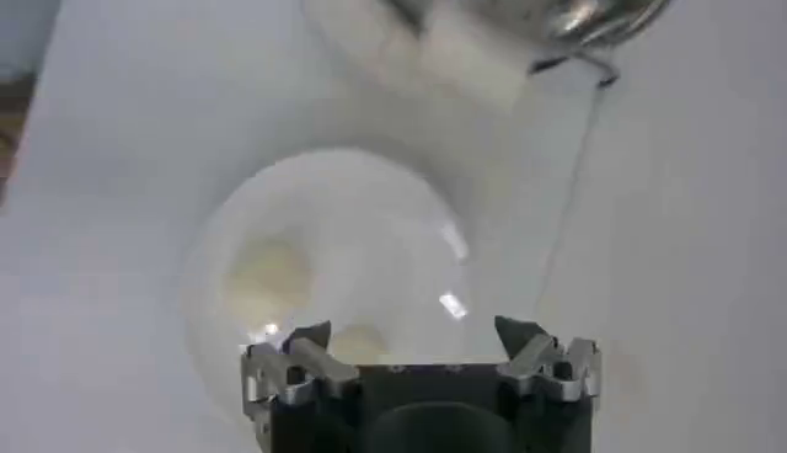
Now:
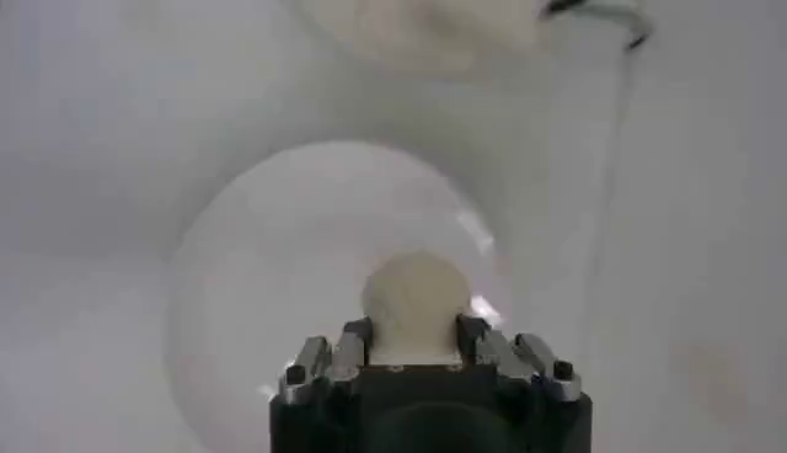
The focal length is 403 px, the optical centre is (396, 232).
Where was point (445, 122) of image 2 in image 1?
[436, 142]
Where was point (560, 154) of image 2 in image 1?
[530, 175]
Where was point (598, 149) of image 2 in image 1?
[563, 173]
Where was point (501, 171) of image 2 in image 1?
[478, 187]
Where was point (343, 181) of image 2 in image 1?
[346, 188]
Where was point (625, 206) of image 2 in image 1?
[581, 223]
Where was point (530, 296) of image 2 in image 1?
[493, 293]
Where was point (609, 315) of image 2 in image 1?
[557, 314]
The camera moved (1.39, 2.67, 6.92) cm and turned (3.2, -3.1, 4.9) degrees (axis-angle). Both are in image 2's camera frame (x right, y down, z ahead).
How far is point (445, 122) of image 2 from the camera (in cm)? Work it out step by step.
In image 1: (436, 142)
Lens distortion: small
Without the rotation = (436, 142) rotated by (-3.2, 3.1, -4.9) degrees = (451, 161)
Disparity in y = 161 - 122 = 39 px
Pixels from centre = 161 - 232 = -71 px
Depth = (focal length * move down - pixels from centre * move ahead) / disparity = (403 * 2.67 - (-71) * 6.92) / 39 = (1076.01 - (-491.32)) / 39 = 1567.33 / 39 = 40.2 cm
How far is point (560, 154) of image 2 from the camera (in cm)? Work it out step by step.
In image 1: (530, 175)
Lens distortion: small
Without the rotation = (530, 175) rotated by (-3.2, 3.1, -4.9) degrees = (549, 185)
Disparity in y = 185 - 154 = 31 px
Pixels from centre = 185 - 232 = -47 px
Depth = (focal length * move down - pixels from centre * move ahead) / disparity = (403 * 2.67 - (-47) * 6.92) / 31 = (1076.01 - (-325.24)) / 31 = 1401.25 / 31 = 45.2 cm
